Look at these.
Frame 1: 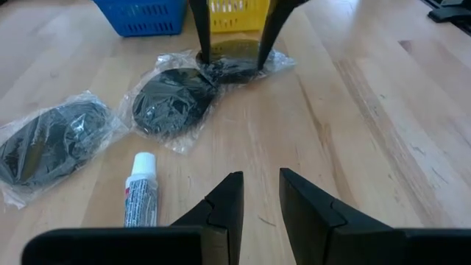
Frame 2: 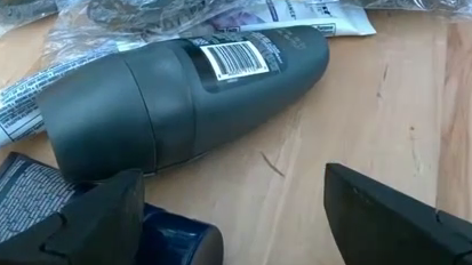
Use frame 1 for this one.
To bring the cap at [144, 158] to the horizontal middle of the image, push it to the right.
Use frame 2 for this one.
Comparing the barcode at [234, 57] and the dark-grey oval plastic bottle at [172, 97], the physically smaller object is the barcode.
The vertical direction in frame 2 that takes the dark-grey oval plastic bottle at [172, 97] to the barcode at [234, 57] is up.
